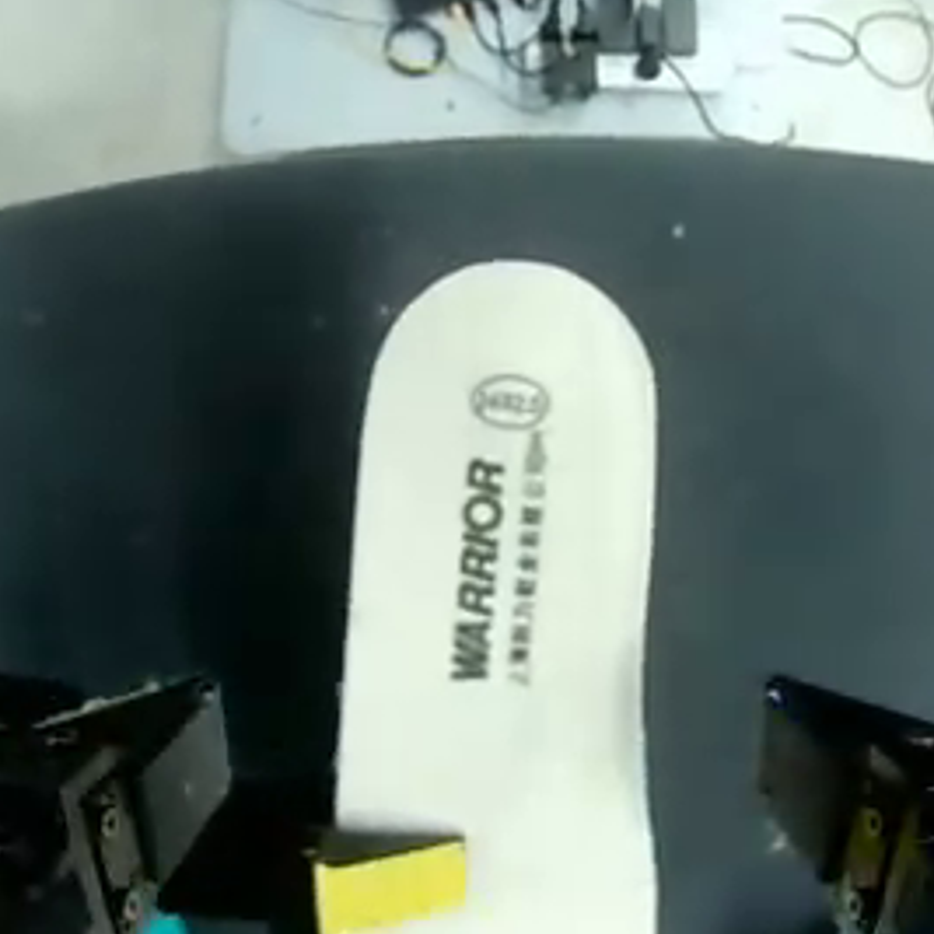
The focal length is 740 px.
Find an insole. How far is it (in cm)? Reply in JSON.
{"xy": [501, 571], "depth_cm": 16.5}
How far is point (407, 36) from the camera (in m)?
0.912
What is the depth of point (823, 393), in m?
0.291
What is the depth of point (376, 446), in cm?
16.4
